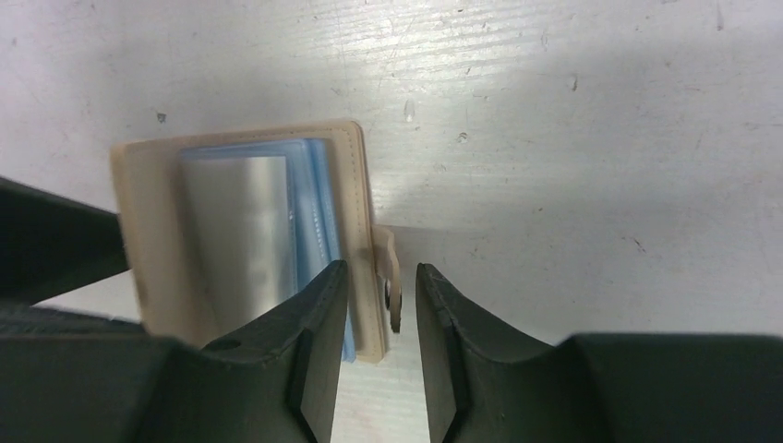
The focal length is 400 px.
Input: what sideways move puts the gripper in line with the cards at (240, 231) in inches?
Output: Left by 2.0 in.
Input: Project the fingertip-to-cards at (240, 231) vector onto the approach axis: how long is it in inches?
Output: 0.4 in.
